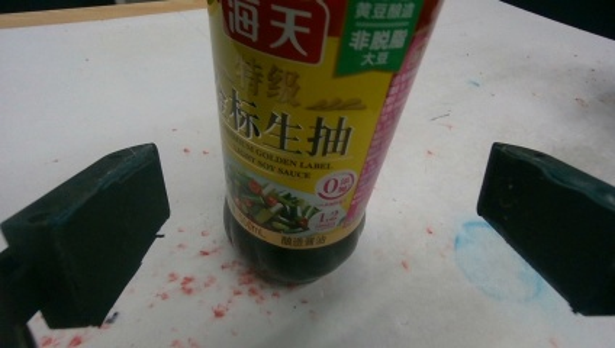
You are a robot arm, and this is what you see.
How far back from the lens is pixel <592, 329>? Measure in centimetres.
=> 17.5 cm or so.
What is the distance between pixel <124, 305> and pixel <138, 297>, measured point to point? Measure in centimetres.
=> roughly 0.7 cm
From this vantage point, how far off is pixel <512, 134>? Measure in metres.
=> About 0.281 m from the camera.
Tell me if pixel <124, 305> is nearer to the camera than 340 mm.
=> yes
